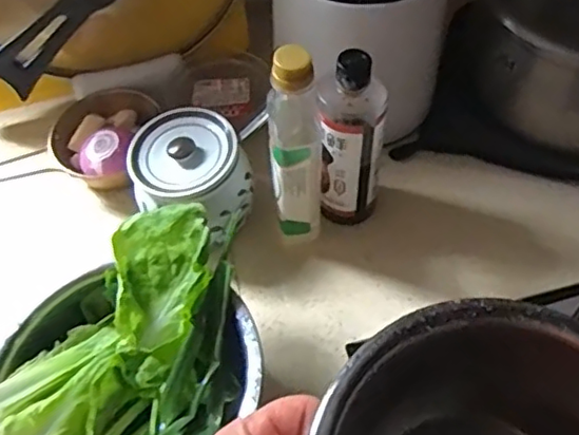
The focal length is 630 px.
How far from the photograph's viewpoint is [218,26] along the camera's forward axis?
2.395 feet

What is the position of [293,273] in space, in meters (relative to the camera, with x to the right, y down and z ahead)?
(0.005, 0.055, 0.664)

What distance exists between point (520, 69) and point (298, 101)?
270mm

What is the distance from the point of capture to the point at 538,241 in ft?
2.09

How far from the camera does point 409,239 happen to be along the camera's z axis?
0.66 meters

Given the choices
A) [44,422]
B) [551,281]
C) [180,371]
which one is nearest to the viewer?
[44,422]

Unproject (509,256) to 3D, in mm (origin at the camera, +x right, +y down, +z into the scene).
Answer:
(220, 35, 633)

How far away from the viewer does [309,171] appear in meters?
0.57

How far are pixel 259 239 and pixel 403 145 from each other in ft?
0.68

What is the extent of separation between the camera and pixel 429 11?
2.098ft

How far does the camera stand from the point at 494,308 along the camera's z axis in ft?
1.09

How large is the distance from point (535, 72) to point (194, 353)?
44.9cm

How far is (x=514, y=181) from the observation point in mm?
706

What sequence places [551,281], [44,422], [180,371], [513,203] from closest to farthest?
[44,422] → [180,371] → [551,281] → [513,203]

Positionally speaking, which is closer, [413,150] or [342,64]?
[342,64]

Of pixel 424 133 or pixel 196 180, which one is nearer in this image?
pixel 196 180

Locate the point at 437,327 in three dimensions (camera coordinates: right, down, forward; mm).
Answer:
(75, 54, 327)

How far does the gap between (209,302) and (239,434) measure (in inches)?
8.89

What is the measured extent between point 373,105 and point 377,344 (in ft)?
0.89

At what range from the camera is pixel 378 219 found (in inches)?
26.59

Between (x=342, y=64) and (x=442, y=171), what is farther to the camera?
(x=442, y=171)

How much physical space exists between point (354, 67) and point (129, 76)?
0.33 m

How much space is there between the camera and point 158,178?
0.60 metres
